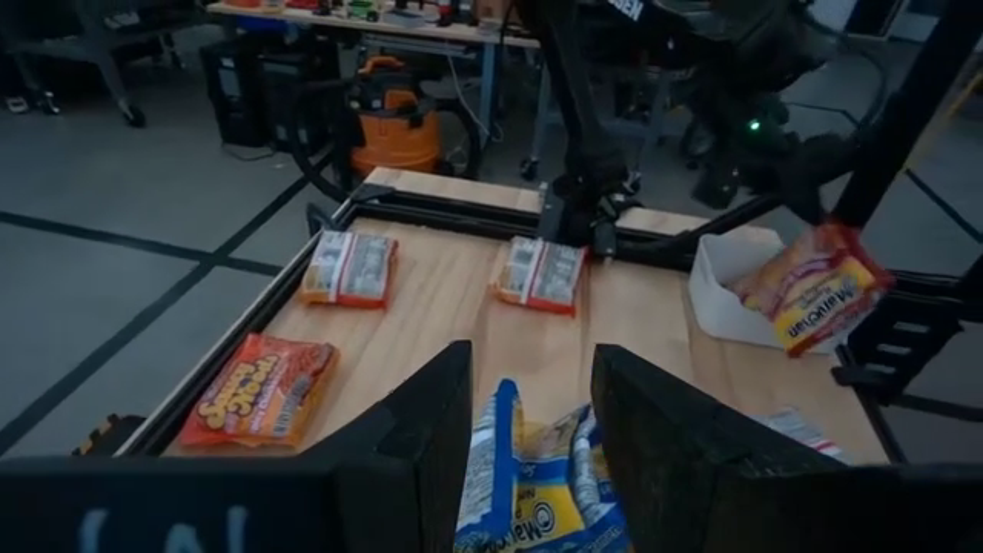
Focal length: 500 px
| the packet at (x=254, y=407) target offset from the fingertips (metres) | left by 0.240, down by 0.217, forward by 0.303 |
